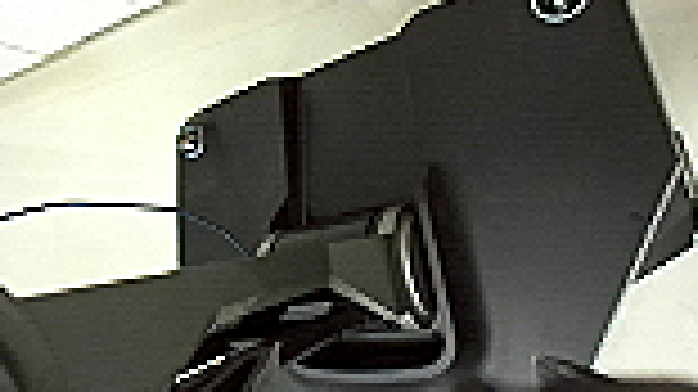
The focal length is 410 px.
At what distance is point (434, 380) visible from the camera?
16.29 inches

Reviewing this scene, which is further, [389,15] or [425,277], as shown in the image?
[389,15]

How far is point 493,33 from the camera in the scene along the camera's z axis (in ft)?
1.43

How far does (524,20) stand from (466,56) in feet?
0.22

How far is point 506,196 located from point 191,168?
48.3 centimetres

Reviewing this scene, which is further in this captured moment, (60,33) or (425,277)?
(60,33)

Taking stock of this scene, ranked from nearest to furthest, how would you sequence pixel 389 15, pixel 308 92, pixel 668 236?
pixel 668 236, pixel 308 92, pixel 389 15

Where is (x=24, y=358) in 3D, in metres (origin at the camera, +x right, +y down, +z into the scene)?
(-0.104, 0.052, 0.133)

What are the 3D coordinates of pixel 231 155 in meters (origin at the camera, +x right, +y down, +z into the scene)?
(-0.177, -0.062, 0.618)

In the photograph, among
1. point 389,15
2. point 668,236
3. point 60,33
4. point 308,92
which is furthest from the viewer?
point 60,33

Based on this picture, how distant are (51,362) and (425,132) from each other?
38.8 centimetres

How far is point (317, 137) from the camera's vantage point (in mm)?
588

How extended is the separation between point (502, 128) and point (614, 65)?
0.12 m

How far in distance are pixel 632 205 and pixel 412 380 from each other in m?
0.27

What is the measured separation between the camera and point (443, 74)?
0.45 metres

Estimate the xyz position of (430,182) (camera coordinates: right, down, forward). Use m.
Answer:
(0.088, -0.015, 0.442)

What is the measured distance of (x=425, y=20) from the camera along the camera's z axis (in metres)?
0.47

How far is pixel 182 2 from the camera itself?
3.496ft

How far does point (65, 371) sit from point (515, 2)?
48.0cm

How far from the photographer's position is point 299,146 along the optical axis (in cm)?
59.1

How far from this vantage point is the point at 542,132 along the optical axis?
407 millimetres

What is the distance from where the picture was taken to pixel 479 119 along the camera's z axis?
43.2 cm

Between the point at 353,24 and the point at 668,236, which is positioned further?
the point at 353,24
